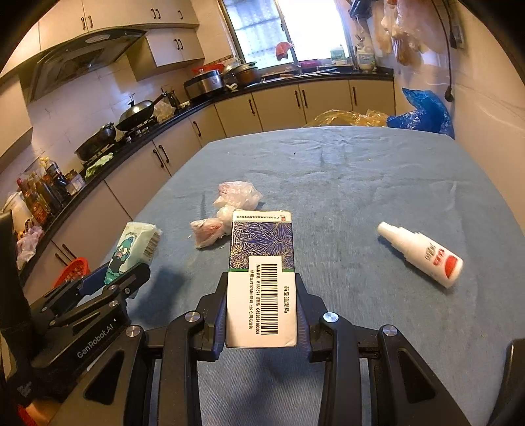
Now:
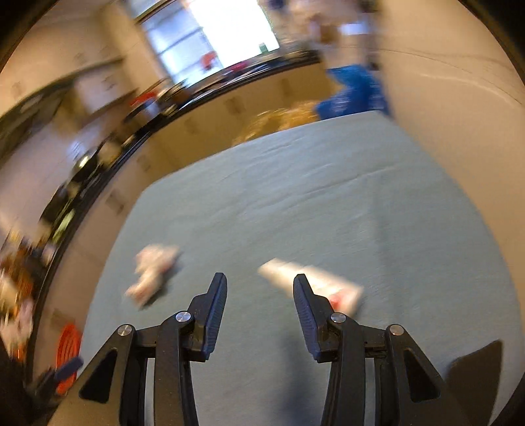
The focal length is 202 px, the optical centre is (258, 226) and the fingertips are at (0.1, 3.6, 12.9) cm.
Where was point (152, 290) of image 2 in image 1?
[223, 231]
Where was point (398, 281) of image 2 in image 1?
[480, 267]
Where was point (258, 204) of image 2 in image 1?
[355, 177]
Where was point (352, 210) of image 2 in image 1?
[440, 204]
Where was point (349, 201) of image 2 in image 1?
[438, 196]
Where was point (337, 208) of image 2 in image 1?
[429, 199]
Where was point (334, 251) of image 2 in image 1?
[433, 230]
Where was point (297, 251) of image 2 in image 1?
[402, 222]
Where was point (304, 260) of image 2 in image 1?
[412, 229]
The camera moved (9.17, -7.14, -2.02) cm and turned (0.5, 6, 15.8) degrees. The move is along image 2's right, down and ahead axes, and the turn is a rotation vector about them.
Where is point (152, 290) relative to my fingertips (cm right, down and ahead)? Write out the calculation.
Match in image 1: (223, 231)
Lens distortion: too large to triangulate
Depth: about 24.3 cm
Right of the camera: about -14.8 cm
Down from the camera: about 8.9 cm
Offset = (right, down, depth) - fingertips = (-14.8, 8.9, 24.3) - (0.1, 3.6, 12.9) = (-14.9, 5.3, 11.4) cm
Between the fingers? no
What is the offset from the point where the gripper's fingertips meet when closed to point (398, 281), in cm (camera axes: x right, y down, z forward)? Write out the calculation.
Match in image 1: (480, 267)
Lens distortion: too large to triangulate
Depth: about 15.5 cm
Right of the camera: about 13.5 cm
Down from the camera: about 5.4 cm
Offset = (right, down, depth) - fingertips = (13.5, 5.4, 15.5) - (0.1, 3.6, 12.9) = (13.4, 1.8, 2.6) cm
Between the fingers? no
